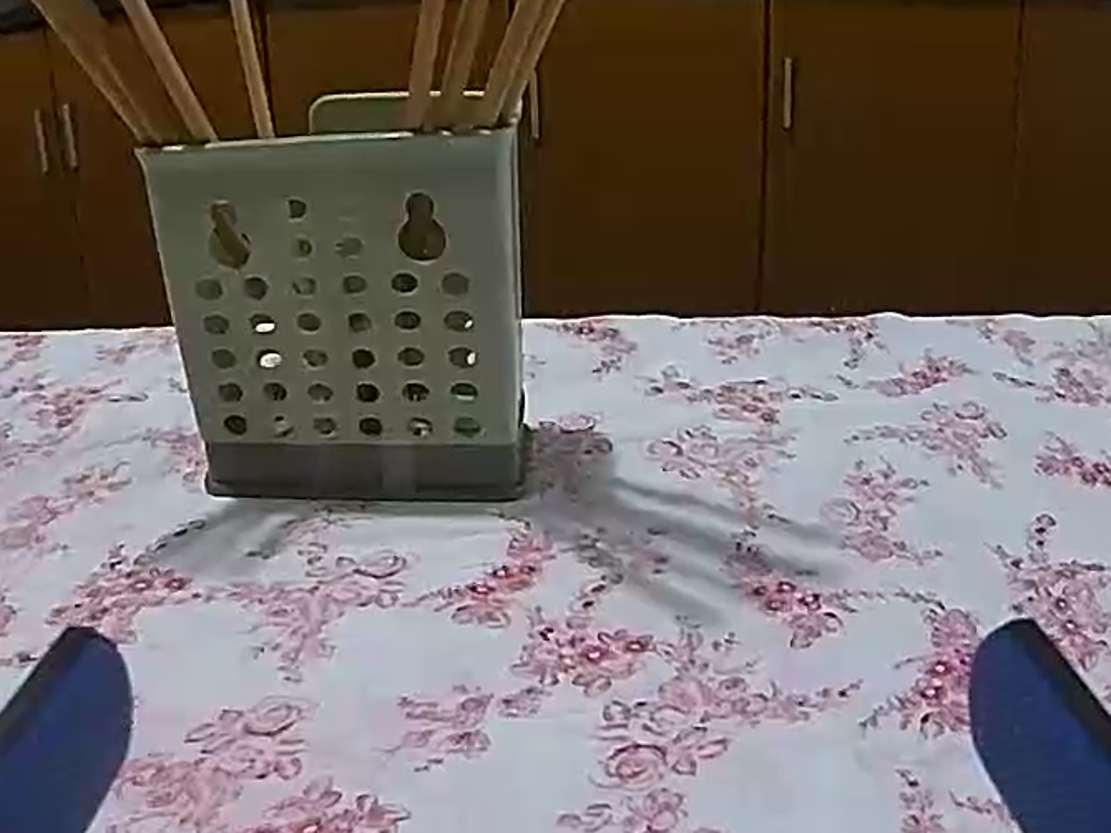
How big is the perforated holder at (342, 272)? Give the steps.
Real size ≈ 15.5 cm
Edges: (326, 98), (339, 496)
Apparent size = √((339 - 326)² + (496 - 98)²) = 398 px
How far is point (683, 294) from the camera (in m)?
1.62
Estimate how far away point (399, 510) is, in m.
0.38
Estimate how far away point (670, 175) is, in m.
1.54
